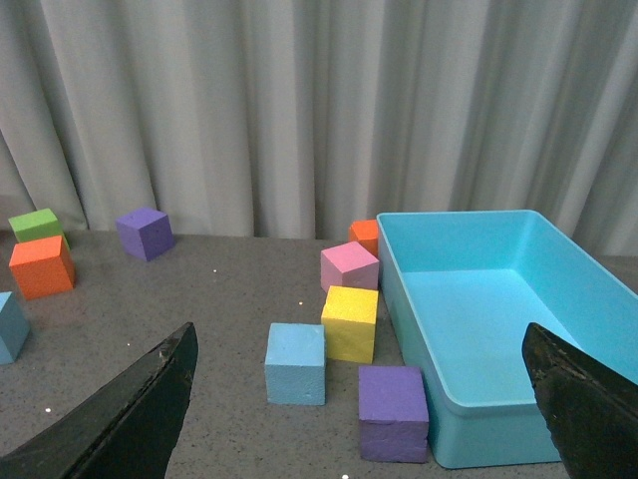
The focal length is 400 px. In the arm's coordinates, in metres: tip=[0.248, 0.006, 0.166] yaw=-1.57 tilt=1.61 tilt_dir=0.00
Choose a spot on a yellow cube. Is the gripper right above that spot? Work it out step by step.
Yellow cube: at (349, 316)
Spot straight below the gripper: below the image
Offset right in the image ~ 0.020 m
Offset up in the image ~ 0.274 m
Image right, in the arm's axes = (cos(yaw), sin(yaw)) = (cos(-1.57), sin(-1.57)) = (0.001, -1.000)
Image up, in the arm's axes = (-sin(yaw), cos(yaw)) = (1.000, 0.001)
Move = offset right * image right + offset up * image up = 0.020 * (0.001, -1.000) + 0.274 * (1.000, 0.001) = (0.274, -0.020) m
Goal = tip + move = (0.248, 0.006) + (0.274, -0.020) = (0.522, -0.014) m
Distance to move = sqrt(0.274**2 + (-0.020)**2) = 0.275 m
Lined up (within 0.02 m)? 0.275 >= 0.02, so no
